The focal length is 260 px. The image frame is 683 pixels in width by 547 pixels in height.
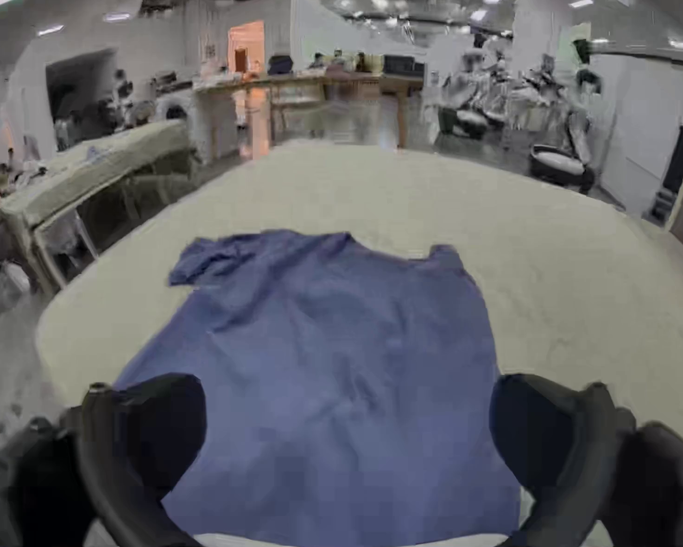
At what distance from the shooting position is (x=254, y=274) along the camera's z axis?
1.277 ft

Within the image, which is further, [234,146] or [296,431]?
[234,146]

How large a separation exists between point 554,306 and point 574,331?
0.189ft

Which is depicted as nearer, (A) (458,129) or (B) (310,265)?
(B) (310,265)

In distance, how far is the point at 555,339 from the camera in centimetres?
30.2

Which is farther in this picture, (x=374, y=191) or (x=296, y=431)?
(x=374, y=191)

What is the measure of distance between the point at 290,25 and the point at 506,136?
543.6cm

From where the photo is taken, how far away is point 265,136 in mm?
2912

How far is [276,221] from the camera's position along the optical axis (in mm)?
539

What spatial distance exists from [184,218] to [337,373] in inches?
20.73

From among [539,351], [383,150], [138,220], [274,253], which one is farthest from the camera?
[138,220]

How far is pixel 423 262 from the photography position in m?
0.432

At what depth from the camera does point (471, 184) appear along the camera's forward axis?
0.715m

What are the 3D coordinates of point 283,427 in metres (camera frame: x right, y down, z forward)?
(-0.061, 0.160, 0.243)

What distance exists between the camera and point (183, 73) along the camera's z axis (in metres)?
4.769

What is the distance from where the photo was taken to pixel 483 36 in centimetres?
212.1

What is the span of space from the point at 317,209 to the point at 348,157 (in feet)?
1.288

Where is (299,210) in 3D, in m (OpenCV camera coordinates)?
(-0.096, -0.140, 0.575)

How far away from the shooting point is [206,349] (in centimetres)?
30.6

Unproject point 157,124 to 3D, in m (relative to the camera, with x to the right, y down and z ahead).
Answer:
(-1.259, -0.968, 1.297)

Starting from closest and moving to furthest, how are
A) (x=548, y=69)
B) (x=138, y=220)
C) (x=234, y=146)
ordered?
(x=138, y=220) → (x=234, y=146) → (x=548, y=69)

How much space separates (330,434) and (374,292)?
20.8 centimetres

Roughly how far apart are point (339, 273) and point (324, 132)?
3186 mm
